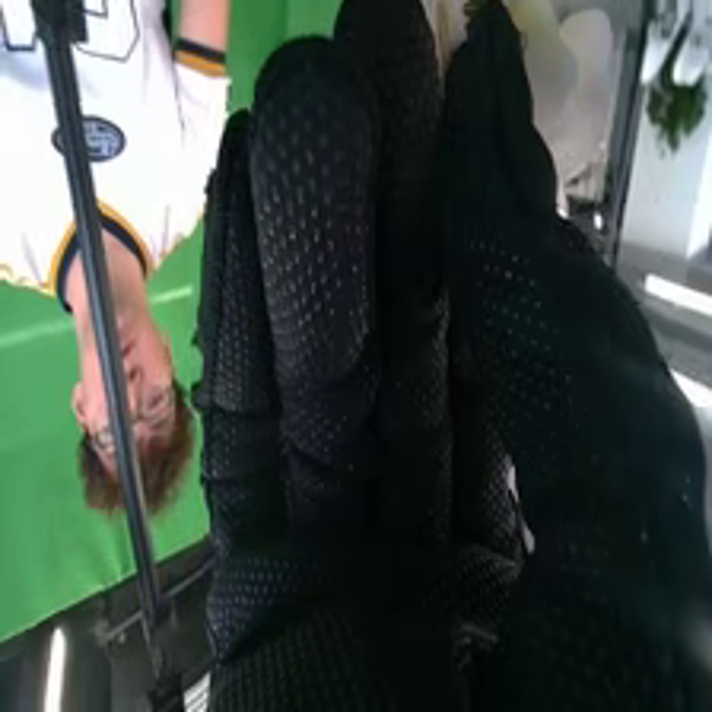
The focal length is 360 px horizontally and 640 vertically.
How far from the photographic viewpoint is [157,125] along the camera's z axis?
65.5cm

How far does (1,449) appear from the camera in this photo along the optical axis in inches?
35.53

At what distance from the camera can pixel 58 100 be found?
30.7cm

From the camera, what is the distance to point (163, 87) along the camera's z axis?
25.39 inches

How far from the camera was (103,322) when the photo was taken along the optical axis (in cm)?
35.5

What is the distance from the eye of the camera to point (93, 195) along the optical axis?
0.336 meters

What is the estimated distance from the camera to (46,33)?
0.970 feet

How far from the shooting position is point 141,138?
64.8 centimetres

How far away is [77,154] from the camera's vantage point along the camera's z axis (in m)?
0.320
